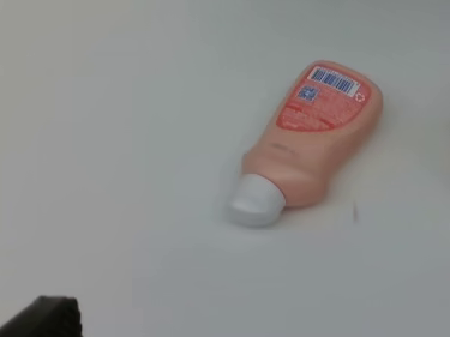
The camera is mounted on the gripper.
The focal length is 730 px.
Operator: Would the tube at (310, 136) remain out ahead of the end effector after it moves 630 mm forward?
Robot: No.
